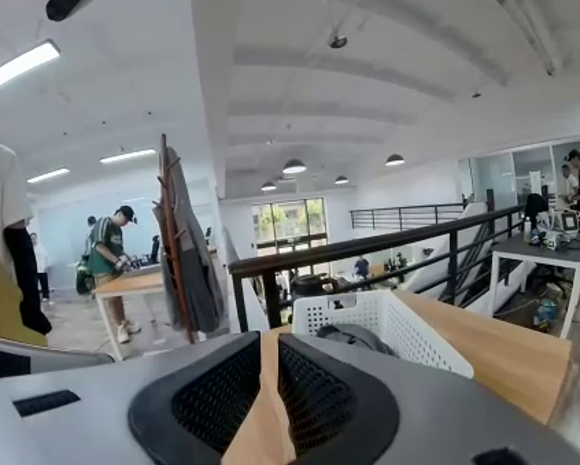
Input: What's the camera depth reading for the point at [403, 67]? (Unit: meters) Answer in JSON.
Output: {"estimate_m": 3.08}
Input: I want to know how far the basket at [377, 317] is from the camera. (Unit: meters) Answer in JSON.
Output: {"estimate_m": 0.52}
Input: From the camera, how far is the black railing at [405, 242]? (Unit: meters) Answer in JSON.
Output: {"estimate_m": 1.13}
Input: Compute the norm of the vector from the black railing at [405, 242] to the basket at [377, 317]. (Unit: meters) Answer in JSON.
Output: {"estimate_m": 0.76}
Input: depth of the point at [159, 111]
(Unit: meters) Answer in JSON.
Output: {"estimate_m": 3.21}
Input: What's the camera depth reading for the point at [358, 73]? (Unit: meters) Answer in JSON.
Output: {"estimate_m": 3.23}
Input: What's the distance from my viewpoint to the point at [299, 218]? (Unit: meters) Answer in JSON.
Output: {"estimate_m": 7.18}
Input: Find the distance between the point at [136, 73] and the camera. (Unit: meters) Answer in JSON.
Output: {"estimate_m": 2.15}
